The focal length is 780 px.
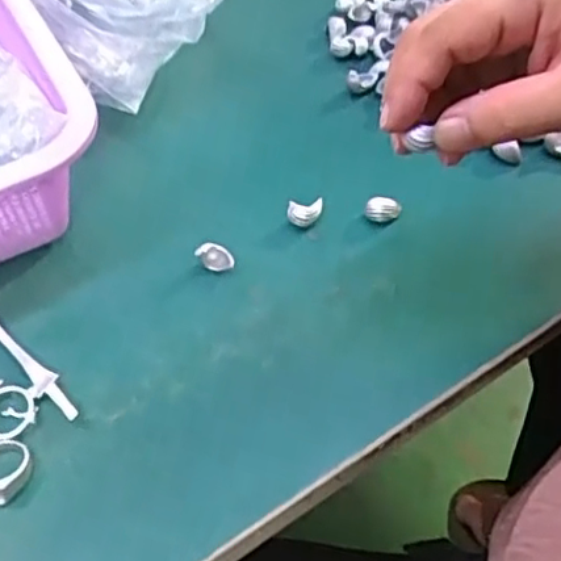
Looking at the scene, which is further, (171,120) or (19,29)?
(171,120)

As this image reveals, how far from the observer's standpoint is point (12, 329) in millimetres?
372

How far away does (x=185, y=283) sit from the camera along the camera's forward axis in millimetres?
389

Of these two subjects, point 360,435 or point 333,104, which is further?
point 333,104

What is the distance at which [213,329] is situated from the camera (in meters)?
0.371

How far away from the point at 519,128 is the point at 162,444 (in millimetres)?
193

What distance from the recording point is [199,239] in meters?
0.407

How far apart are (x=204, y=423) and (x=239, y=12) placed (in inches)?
12.36

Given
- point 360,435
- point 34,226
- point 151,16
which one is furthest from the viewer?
point 151,16

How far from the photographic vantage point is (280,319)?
373 mm

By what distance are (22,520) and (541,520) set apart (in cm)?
19.9

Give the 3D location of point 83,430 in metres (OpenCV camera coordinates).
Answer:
(-0.086, 0.065, 0.340)

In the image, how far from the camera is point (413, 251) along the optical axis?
1.296 ft

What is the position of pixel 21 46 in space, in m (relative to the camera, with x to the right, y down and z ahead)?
(-0.131, -0.118, 0.390)

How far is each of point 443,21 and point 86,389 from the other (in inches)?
8.51

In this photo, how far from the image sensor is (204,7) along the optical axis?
16.98 inches

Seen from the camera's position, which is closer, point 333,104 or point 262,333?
point 262,333

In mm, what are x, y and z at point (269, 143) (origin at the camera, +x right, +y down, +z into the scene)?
(-6, -78, 445)

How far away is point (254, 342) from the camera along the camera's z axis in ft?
1.198

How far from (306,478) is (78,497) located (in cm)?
9.4

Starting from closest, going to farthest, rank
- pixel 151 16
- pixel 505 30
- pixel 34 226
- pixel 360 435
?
pixel 505 30
pixel 360 435
pixel 34 226
pixel 151 16

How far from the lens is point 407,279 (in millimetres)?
383

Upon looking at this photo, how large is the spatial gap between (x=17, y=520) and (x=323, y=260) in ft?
0.606
